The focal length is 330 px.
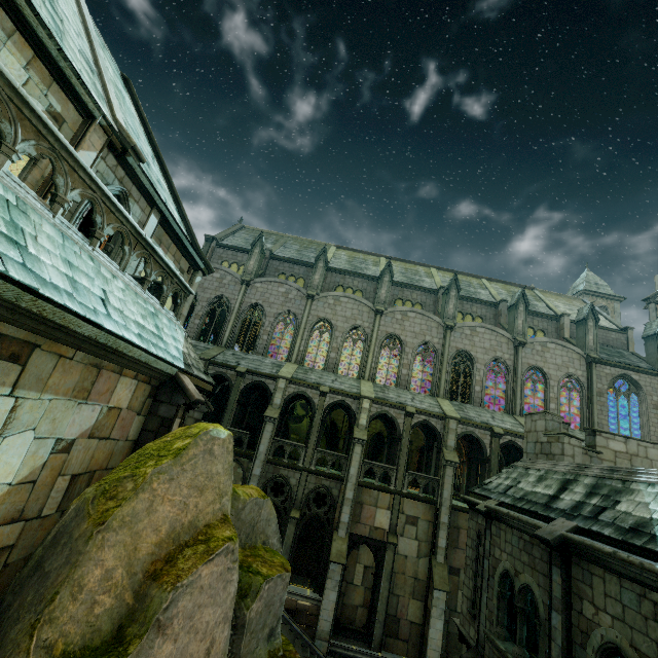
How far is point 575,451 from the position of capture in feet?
35.4

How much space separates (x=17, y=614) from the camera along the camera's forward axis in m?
3.84

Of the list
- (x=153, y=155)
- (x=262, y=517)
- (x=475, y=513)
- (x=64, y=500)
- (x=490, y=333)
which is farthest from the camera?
(x=490, y=333)

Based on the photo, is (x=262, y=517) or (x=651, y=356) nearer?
(x=262, y=517)

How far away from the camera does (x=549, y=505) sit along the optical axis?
922 cm

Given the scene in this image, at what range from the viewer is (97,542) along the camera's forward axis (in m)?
4.28

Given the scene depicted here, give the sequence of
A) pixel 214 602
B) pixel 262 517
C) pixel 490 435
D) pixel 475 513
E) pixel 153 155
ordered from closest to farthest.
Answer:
pixel 214 602 → pixel 262 517 → pixel 475 513 → pixel 153 155 → pixel 490 435

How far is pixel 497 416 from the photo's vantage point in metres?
24.6

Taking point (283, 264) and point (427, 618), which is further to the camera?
point (283, 264)

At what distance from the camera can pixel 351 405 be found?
76.1ft

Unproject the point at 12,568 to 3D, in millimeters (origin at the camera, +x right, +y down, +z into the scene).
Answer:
(-4887, 3695, 5086)

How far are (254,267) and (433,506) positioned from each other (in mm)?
22969

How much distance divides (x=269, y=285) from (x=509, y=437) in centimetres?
2196

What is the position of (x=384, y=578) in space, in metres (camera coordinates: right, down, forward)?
(3.23, 14.65, 19.33)

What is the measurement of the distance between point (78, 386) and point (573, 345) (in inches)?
1317

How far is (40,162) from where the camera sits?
734 centimetres

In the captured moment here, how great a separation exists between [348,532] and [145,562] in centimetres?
1830

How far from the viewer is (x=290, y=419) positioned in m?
38.2

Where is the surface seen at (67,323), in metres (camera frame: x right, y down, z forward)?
(-3.71, -0.08, 4.66)

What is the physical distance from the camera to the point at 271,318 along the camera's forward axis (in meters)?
28.1

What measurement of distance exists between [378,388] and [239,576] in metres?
20.2

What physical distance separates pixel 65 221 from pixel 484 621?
50.3ft

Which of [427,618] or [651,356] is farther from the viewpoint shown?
[651,356]
